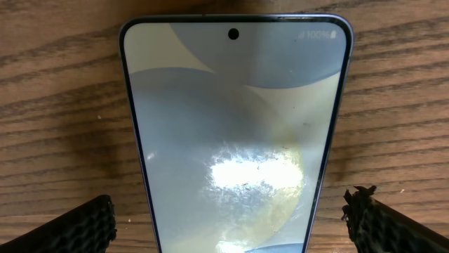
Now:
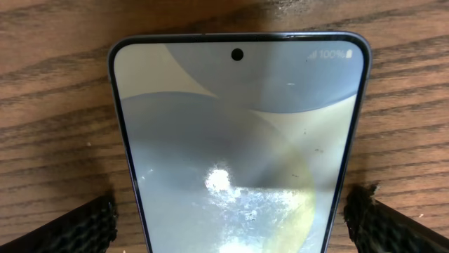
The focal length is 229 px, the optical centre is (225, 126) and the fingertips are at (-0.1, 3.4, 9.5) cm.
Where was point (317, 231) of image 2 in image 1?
[305, 201]
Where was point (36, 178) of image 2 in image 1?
[51, 149]
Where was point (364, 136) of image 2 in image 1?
[349, 114]
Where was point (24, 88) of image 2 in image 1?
[43, 64]
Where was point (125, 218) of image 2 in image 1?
[129, 188]
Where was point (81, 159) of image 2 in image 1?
[91, 131]
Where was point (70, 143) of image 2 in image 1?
[82, 116]
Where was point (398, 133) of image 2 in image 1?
[381, 112]
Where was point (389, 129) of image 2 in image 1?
[372, 108]
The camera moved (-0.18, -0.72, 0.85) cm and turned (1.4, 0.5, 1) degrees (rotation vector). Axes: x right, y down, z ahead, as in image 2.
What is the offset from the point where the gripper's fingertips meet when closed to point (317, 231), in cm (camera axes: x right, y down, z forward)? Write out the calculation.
Match in image 1: (305, 201)
Lens distortion: small
Corrected for the turn = (305, 201) rotated by (-1.4, -0.5, -1) degrees = (305, 206)
Shift in y = 206 − 231 = -25 px
Pixels from centre = 206 − 126 = 80 px
Depth = (focal length × move down − pixels from centre × move ahead) ÷ shift = (229 × (-0.72) − 80 × 0.85) ÷ (-25) = (-164.88 − 68) ÷ (-25) = -232.88 ÷ (-25) = 9.3 cm
Right of the camera = (x − centre x) × depth ÷ focal length = (317 − 225) × 9.3 ÷ 229 = 3.7 cm
Down from the camera = (y − centre y) × depth ÷ focal length = (231 − 126) × 9.3 ÷ 229 = 4.3 cm
From the fingertips = (right, down, depth) − fingertips = (3.7, 4.3, 9.3) − (-0.1, 3.4, 9.5) = (3.8, 0.9, -0.2) cm
Would closing now pinch that exact spot? maybe
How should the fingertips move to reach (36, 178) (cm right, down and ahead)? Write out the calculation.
Match in image 1: (51, 149)
Lens distortion: small
Corrected for the turn = (51, 149) rotated by (-1.4, -0.5, -1) degrees = (48, 158)
Shift in y = 158 − 178 = -20 px
Pixels from centre = 158 − 126 = 32 px
Depth = (focal length × move down − pixels from centre × move ahead) ÷ shift = (229 × (-0.72) − 32 × 0.85) ÷ (-20) = (-164.88 − 27.2) ÷ (-20) = -192.08 ÷ (-20) = 9.6 cm
Right of the camera = (x − centre x) × depth ÷ focal length = (36 − 225) × 9.6 ÷ 229 = -7.9 cm
Down from the camera = (y − centre y) × depth ÷ focal length = (178 − 126) × 9.6 ÷ 229 = 2.2 cm
From the fingertips = (right, down, depth) − fingertips = (-7.9, 2.2, 9.6) − (-0.1, 3.4, 9.5) = (-7.8, -1.2, 0.1) cm
Would closing now pinch that exact spot? no
